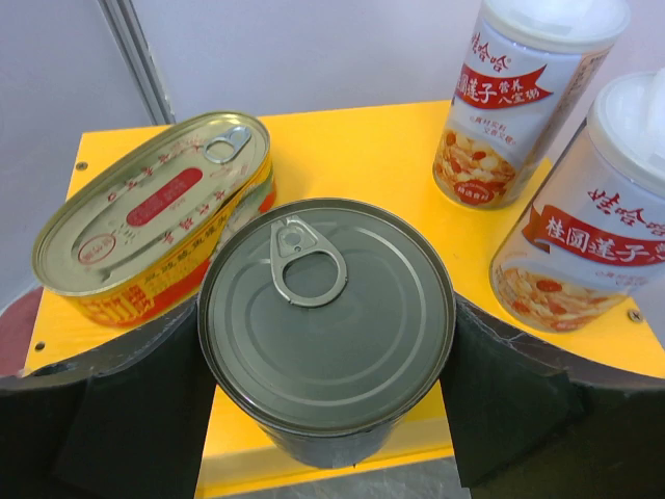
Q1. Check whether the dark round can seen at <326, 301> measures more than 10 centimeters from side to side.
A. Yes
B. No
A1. B.

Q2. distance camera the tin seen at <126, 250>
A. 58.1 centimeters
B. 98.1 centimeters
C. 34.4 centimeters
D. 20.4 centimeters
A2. D.

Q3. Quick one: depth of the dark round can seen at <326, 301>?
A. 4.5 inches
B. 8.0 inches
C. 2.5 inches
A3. A.

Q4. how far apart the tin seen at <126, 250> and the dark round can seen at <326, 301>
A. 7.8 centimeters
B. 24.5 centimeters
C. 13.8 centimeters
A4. C.

